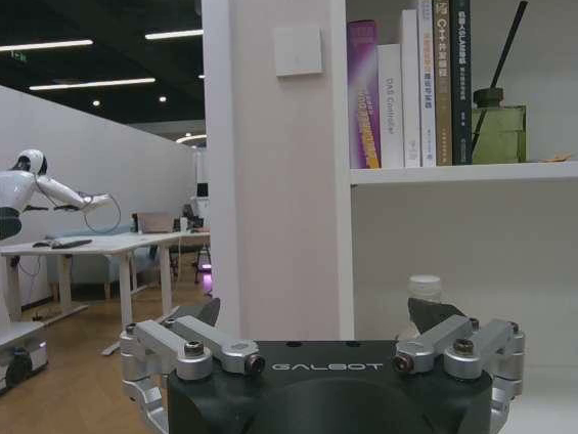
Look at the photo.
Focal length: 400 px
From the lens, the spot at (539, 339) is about 0.702 meters away.
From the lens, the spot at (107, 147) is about 5.143 meters away.
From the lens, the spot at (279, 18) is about 0.736 meters away.
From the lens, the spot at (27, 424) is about 1.940 meters away.
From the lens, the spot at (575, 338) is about 0.693 meters away.
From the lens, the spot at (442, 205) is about 0.710 meters away.
